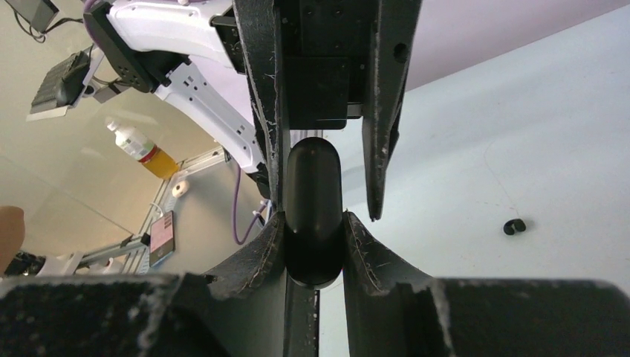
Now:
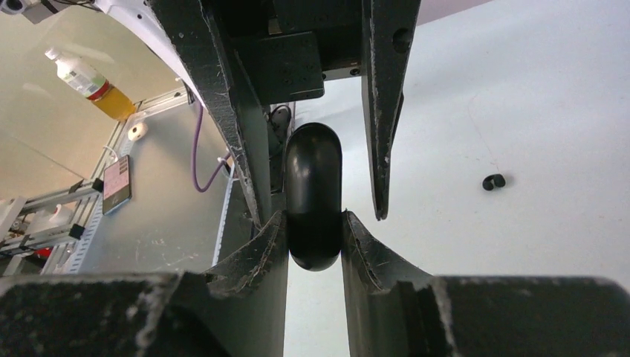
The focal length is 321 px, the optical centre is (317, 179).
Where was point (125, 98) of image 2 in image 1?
[170, 159]
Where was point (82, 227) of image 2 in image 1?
hidden
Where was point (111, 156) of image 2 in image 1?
[156, 212]
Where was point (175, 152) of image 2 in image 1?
[214, 206]
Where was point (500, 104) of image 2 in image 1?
[515, 151]
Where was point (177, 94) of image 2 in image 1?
[215, 153]
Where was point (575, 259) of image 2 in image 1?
hidden
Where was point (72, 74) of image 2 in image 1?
[127, 142]
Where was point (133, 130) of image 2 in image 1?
[176, 187]
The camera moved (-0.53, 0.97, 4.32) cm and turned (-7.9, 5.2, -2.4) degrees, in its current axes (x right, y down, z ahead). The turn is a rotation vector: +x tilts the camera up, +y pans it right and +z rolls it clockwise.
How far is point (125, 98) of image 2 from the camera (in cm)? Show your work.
In image 1: (170, 159)
Lens distortion: small
With the camera's turn undone = (170, 159) rotated by (7.9, -5.2, 2.4) degrees = (132, 105)
Disparity in x = 132 - 125 = 7 px, too small to triangulate
Depth by eye ~ 92.7 cm
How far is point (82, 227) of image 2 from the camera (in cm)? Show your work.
In image 1: hidden, so can't triangulate
Depth by eye ~ 70.3 cm
